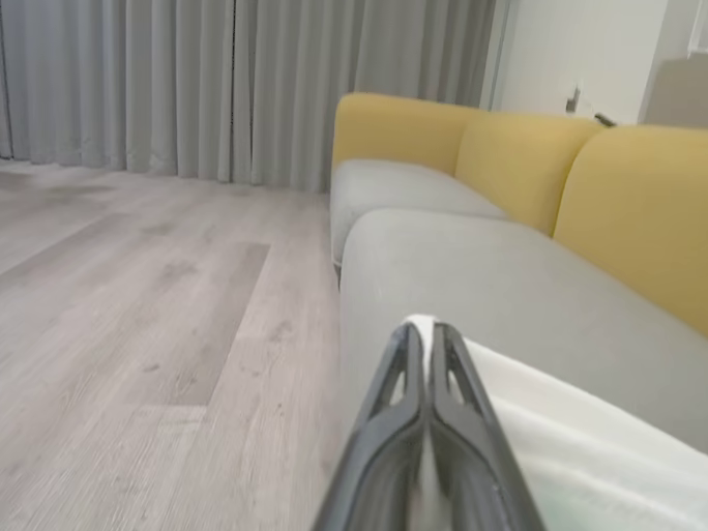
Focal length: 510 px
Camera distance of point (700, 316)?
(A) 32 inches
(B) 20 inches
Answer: A
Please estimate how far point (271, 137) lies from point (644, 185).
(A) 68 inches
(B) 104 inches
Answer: B
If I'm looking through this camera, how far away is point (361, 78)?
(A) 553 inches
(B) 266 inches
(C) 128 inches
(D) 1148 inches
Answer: C
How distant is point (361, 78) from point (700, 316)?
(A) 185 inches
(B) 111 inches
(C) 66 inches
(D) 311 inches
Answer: B
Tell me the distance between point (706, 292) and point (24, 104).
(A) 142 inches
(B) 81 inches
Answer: A
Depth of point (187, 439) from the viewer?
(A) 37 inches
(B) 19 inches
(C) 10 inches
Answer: A
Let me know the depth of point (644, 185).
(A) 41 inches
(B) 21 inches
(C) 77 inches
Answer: A
